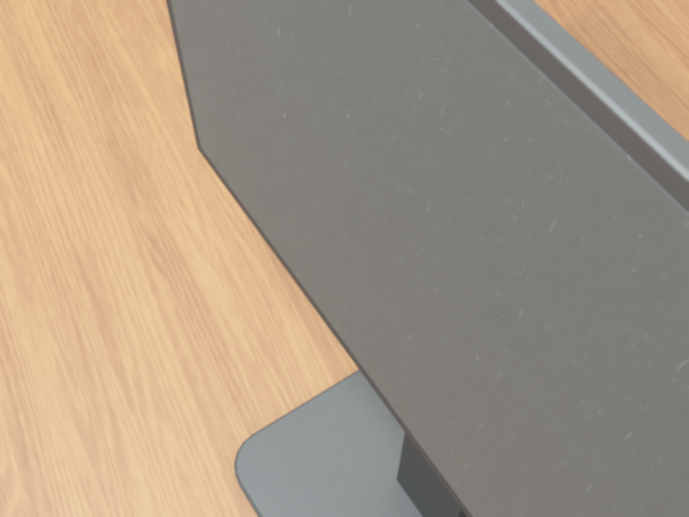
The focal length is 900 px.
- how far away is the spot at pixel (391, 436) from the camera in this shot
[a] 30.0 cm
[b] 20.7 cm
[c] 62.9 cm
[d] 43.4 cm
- c
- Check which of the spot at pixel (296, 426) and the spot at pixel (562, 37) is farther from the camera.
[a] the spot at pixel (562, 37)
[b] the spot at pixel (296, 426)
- b
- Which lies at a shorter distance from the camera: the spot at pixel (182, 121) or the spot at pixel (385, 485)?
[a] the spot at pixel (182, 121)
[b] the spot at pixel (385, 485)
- b
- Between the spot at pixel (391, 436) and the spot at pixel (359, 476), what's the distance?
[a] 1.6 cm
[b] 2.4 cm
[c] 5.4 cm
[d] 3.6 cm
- d
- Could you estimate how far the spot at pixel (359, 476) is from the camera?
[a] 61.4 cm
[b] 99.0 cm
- a
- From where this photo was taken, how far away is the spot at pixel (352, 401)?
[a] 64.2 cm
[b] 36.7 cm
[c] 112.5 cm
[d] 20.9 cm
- a
